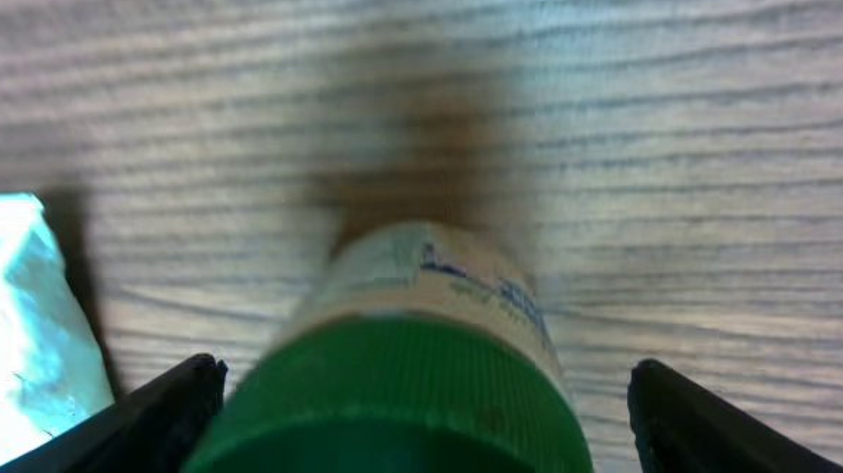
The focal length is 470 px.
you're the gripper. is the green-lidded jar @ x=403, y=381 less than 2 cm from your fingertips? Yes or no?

No.

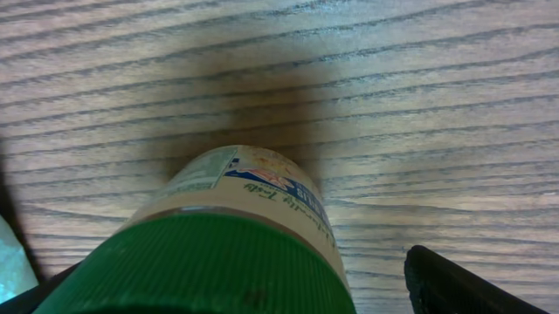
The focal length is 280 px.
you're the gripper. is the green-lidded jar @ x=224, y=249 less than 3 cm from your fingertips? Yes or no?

No.

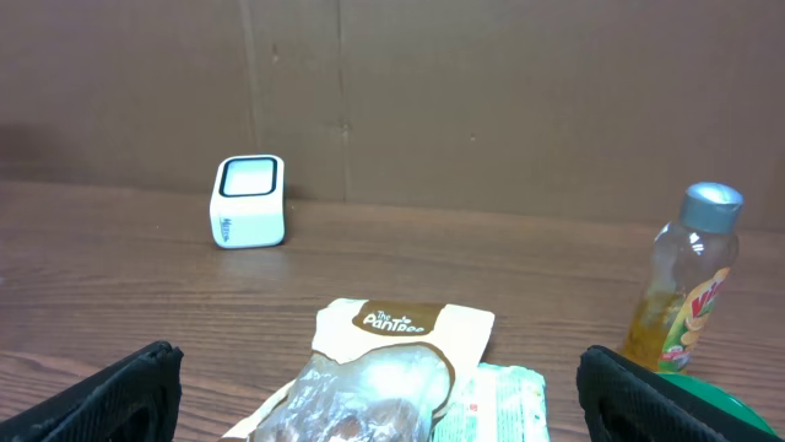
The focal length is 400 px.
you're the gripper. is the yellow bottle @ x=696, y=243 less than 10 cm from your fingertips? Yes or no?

No.

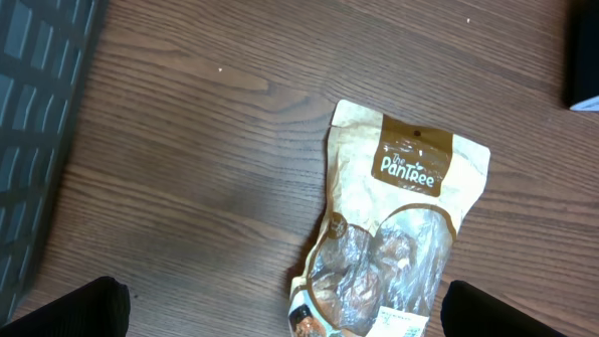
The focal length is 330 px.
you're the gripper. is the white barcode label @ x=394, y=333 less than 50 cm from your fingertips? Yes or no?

Yes.

